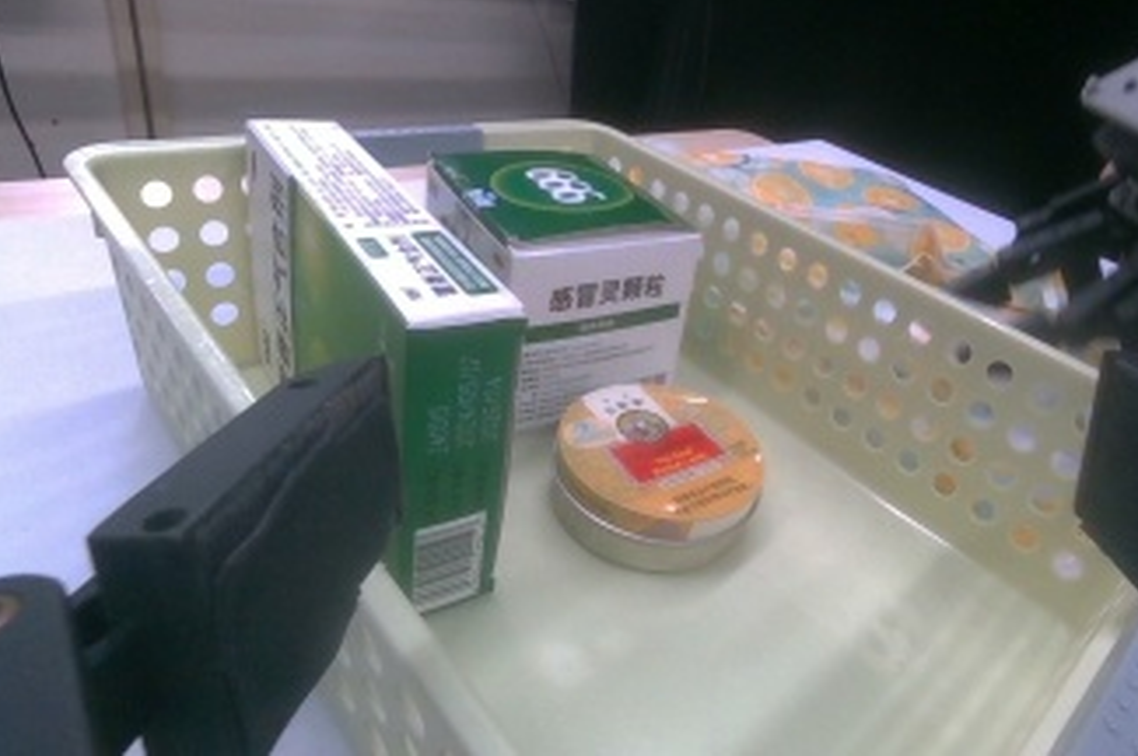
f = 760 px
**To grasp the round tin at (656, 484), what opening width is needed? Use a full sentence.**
The physical width of the round tin at (656, 484) comes out to 2.6 in.

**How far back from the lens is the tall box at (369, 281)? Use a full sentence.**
The camera depth at the tall box at (369, 281) is 6.9 in.

